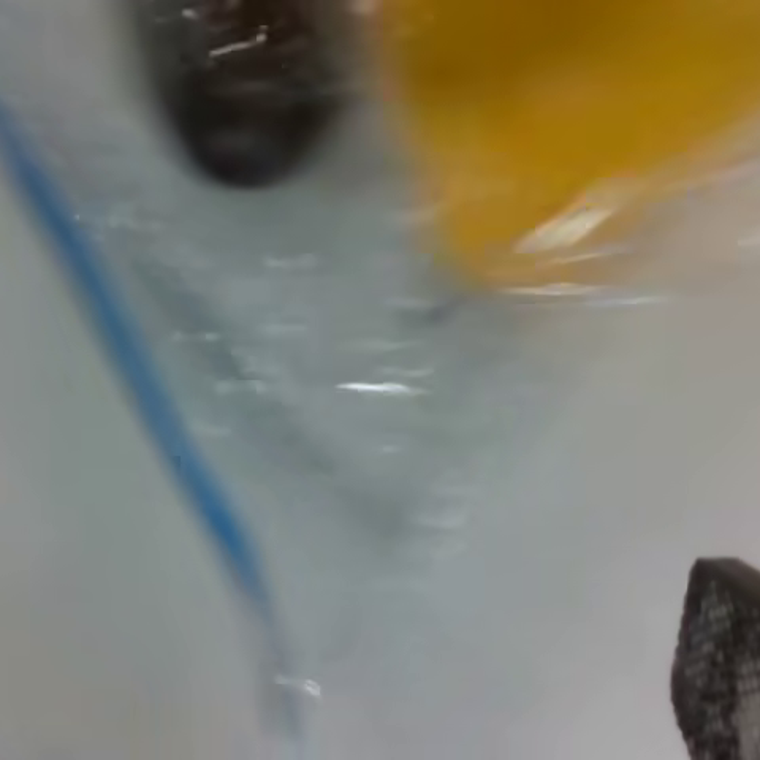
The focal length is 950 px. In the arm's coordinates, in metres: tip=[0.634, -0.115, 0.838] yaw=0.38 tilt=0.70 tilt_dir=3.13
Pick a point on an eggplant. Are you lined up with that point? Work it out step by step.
Eggplant: at (243, 95)
Spot straight below the gripper: (667, 441)
Gap right in the image ≈ -0.136 m
Gap up in the image ≈ 0.096 m
Image right, in the arm's axes = (cos(yaw), sin(yaw)) = (cos(0.38), sin(0.38)) = (0.929, 0.371)
Image up, in the arm's axes = (-sin(yaw), cos(yaw)) = (-0.371, 0.929)
Move = gap right · image right + gap up · image up = -0.136 · (0.929, 0.371) + 0.096 · (-0.371, 0.929) = (-0.162, 0.039) m
Target = tip + move = (0.634, -0.115) + (-0.162, 0.039) = (0.472, -0.076) m
Length of the move = √((-0.162)² + 0.039²) = 0.167 m
Lined up (within 0.02 m)? 0.167 ≥ 0.02, so no
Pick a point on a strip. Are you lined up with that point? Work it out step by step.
Strip: at (110, 333)
Spot straight below the gripper: (667, 441)
Gap right in the image ≈ -0.205 m
Gap up in the image ≈ 0.017 m
Image right, in the arm's axes = (cos(yaw), sin(yaw)) = (cos(0.38), sin(0.38)) = (0.929, 0.371)
Image up, in the arm's axes = (-sin(yaw), cos(yaw)) = (-0.371, 0.929)
Move = gap right · image right + gap up · image up = -0.205 · (0.929, 0.371) + 0.017 · (-0.371, 0.929) = (-0.197, -0.060) m
Target = tip + move = (0.634, -0.115) + (-0.197, -0.060) = (0.437, -0.175) m
Length of the move = √((-0.197)² + (-0.060)²) = 0.206 m
Lined up (within 0.02 m)? 0.206 ≥ 0.02, so no
